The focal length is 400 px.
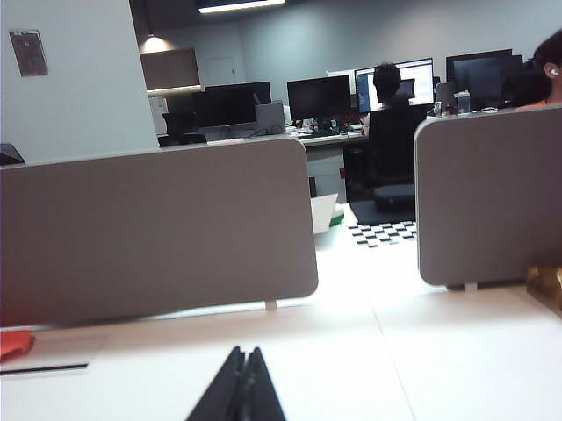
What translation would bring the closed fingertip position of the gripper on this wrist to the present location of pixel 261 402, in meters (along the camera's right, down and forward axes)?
(0.004, 0.001, -0.017)

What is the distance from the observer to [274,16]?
16.664ft

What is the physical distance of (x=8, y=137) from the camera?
1.74 meters

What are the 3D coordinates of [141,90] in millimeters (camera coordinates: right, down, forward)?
(-813, -669, 2262)

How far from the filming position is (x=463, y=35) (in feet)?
15.96

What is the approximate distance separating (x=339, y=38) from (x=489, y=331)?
5.02 meters

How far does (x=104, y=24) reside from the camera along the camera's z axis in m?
2.06

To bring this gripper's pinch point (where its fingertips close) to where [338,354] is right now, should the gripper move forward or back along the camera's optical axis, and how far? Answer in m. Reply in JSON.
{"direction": "forward", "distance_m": 0.556}

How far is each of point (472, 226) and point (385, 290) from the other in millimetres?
215

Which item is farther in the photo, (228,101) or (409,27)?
(409,27)

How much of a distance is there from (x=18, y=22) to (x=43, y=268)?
1.53 metres

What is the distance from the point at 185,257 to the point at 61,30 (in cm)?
171.3

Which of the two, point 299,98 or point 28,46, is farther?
point 299,98

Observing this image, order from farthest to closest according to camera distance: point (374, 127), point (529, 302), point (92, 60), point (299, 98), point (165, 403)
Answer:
point (299, 98) > point (374, 127) > point (92, 60) > point (529, 302) > point (165, 403)

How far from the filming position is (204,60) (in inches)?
208.48

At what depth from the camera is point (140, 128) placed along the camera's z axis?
2.27m

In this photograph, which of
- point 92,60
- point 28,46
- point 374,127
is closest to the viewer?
point 28,46

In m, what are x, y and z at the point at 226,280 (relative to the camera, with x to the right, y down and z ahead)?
(-0.115, 0.138, 0.776)

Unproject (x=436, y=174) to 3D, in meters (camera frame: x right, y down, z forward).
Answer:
(0.265, -0.062, 0.705)

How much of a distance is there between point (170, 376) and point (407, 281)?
1.672 ft

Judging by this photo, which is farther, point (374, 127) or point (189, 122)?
point (189, 122)

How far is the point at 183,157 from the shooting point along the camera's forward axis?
69.6cm

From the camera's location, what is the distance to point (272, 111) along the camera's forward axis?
133.60 inches

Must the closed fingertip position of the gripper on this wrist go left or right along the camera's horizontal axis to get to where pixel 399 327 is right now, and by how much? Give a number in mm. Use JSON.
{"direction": "right", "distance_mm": 207}

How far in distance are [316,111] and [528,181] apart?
9.322ft

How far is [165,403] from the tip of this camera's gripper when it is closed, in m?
0.58

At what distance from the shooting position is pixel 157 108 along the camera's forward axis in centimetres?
410.8
